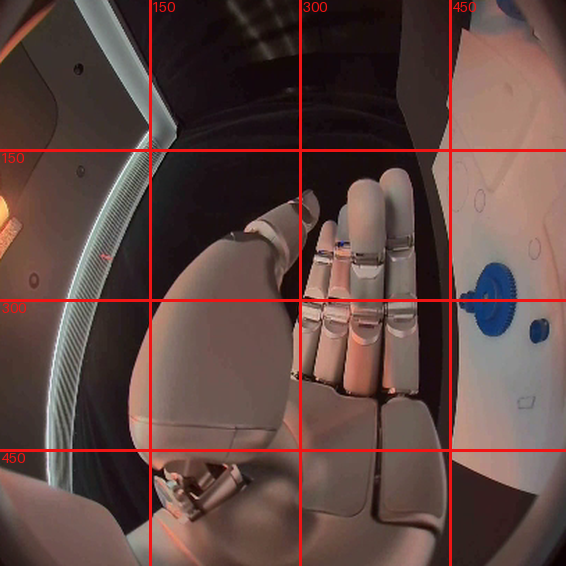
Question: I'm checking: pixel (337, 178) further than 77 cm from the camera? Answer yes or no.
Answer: No

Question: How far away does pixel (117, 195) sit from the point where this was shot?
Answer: Around 93 cm

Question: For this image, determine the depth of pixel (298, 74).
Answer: Around 77 cm

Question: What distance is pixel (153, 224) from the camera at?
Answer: Around 87 cm

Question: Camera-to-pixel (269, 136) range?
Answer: Around 76 cm

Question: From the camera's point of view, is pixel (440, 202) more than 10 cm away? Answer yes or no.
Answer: Yes

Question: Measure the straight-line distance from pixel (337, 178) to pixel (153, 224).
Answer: Around 94 cm

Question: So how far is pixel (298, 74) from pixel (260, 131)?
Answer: Around 37 cm

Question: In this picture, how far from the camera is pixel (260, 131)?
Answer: Around 79 cm

